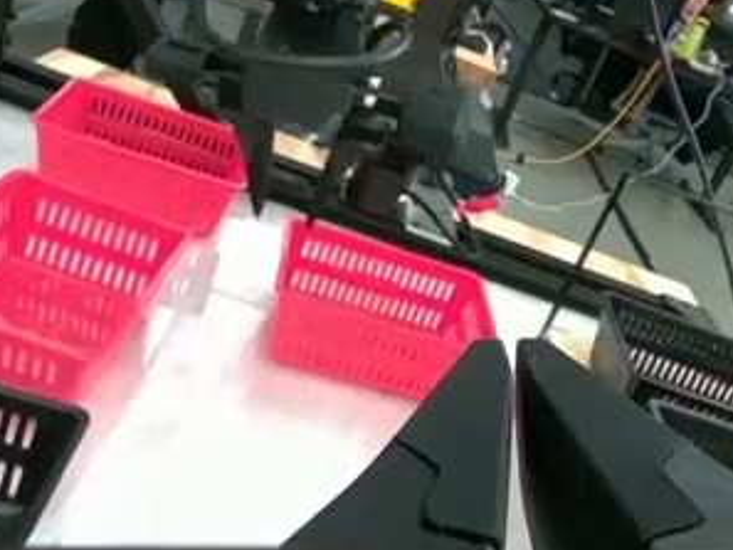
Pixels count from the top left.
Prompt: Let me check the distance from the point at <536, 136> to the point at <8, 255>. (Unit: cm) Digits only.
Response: 354.1

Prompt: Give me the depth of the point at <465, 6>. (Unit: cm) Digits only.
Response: 63.7

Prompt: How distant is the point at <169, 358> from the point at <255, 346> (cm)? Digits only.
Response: 6.0

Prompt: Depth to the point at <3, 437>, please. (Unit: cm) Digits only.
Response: 35.3

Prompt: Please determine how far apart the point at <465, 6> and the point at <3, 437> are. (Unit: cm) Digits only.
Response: 46.2

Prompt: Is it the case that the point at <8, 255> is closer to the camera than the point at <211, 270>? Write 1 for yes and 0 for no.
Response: 1

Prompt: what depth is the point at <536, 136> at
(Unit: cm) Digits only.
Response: 383.0

